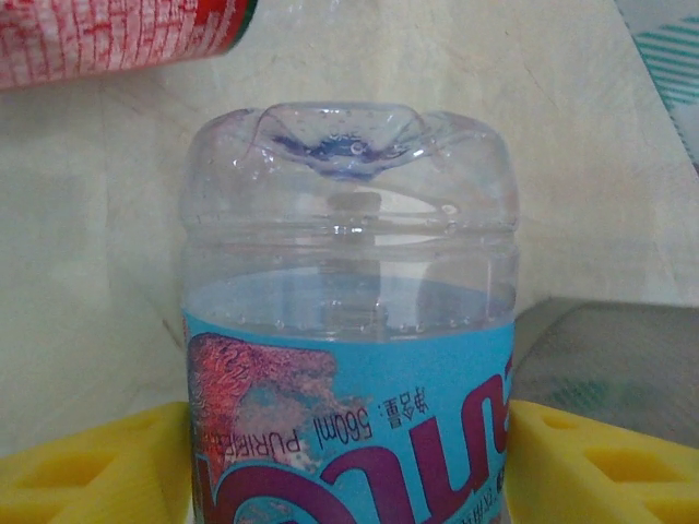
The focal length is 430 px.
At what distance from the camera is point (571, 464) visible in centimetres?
6.4

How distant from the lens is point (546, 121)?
0.214 meters

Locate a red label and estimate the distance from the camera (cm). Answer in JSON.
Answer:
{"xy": [110, 33], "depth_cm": 6.4}

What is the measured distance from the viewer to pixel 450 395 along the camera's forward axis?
66 mm

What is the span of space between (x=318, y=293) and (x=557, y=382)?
0.457 feet

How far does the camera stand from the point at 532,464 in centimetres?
7.5

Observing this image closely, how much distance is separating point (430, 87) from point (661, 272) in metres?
0.284

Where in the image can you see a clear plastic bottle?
(350, 329)

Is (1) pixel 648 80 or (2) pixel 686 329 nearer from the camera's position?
(2) pixel 686 329

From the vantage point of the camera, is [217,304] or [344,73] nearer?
[217,304]

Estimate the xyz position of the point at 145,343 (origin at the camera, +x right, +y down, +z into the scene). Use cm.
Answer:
(-5.1, 2.1, 11.0)

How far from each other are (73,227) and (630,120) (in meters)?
0.317

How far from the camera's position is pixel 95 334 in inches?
4.03

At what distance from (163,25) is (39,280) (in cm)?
6.4

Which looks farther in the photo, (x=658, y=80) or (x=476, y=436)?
(x=658, y=80)

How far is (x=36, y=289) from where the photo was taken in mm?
95

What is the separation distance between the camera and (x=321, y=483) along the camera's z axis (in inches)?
2.48

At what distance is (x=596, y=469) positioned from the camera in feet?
0.205

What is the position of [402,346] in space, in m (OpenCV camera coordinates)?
(0.009, 0.012, 0.064)
